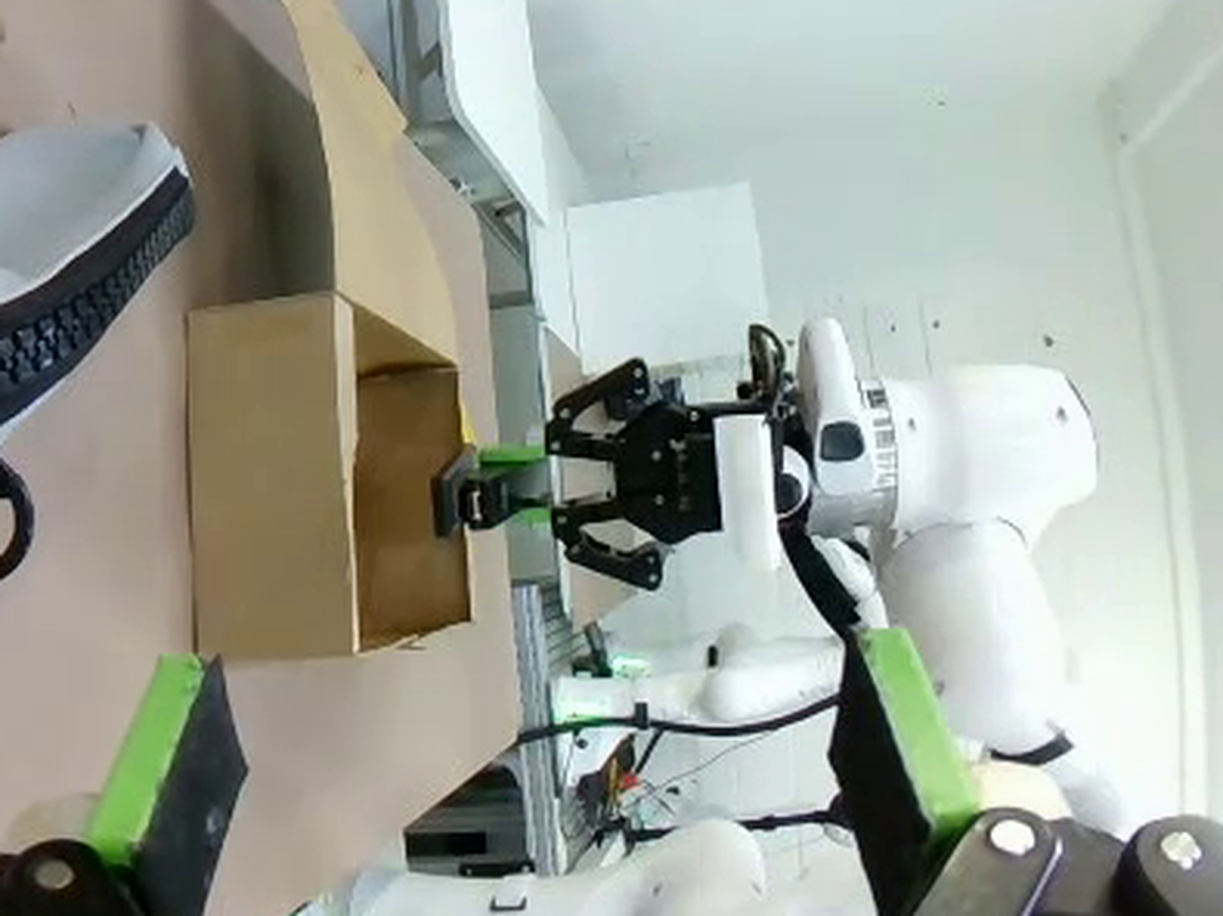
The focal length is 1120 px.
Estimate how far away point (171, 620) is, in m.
0.517
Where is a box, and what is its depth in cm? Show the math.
Pixel: (323, 413)
Edge pixels: (317, 296), (336, 654)
Span in the image = sqrt((336 - 317)^2 + (654 - 296)^2) = 359 px
True span: about 17.7 cm
Distance from the camera = focal length * true span / span in the image = 1120 * 17.7 / 359 = 55.2 cm
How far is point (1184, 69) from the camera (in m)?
2.603
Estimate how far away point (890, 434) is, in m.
0.563
